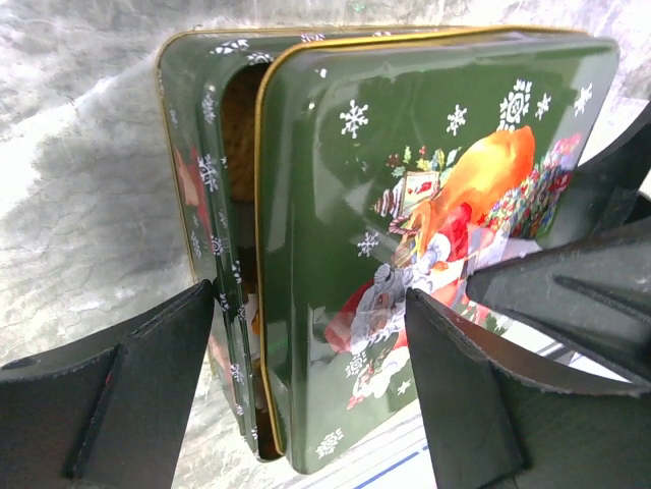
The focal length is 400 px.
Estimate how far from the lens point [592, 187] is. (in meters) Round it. It's about 0.22 m away.
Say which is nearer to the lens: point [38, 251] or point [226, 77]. Point [226, 77], it seems.
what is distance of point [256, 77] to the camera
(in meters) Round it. The camera is 0.10 m from point [256, 77].
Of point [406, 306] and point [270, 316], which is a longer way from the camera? Point [406, 306].
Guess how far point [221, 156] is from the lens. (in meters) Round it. That's 0.10 m.
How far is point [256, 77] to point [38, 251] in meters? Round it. That's roughly 0.10 m.
